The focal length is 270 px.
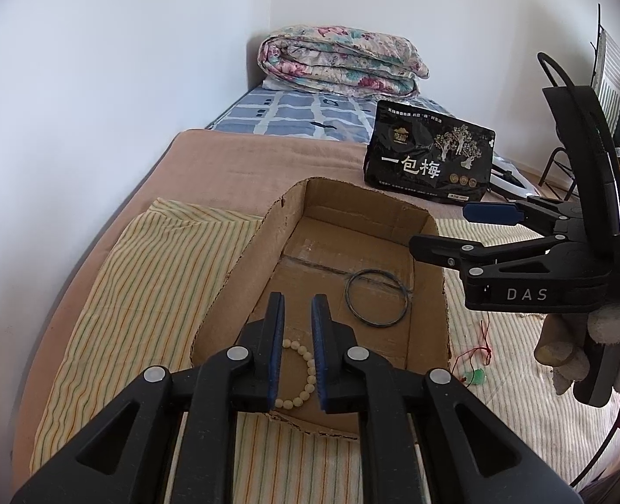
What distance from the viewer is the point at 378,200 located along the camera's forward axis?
0.315 metres

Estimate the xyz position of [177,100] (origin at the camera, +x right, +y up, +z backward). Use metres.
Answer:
(-0.282, 0.321, -0.457)

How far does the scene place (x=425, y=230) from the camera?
0.993 ft

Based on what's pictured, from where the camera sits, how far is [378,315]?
0.261m

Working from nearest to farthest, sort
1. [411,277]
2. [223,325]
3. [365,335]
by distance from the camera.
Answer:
[223,325]
[365,335]
[411,277]

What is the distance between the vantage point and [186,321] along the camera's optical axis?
0.758ft

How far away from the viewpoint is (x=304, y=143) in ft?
1.752

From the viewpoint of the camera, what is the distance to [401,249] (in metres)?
0.332

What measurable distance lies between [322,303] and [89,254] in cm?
36.1

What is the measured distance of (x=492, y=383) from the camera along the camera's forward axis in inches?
8.23

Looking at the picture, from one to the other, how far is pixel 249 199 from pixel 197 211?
78 millimetres

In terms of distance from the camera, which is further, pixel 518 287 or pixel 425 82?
pixel 425 82

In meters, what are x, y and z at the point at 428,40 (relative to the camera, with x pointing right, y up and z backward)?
(0.730, 1.225, -1.107)

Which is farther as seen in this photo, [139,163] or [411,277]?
[139,163]

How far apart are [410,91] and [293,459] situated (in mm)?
1282

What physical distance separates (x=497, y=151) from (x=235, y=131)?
193.5cm

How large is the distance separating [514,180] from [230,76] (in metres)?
0.932

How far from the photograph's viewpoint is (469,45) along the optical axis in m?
1.073

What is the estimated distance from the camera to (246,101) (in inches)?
33.29

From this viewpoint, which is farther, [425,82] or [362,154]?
[425,82]

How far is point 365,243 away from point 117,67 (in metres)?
0.442

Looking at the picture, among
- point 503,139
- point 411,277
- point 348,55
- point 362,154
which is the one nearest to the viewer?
point 411,277

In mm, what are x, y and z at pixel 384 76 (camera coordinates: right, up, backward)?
(333, 750, -954)
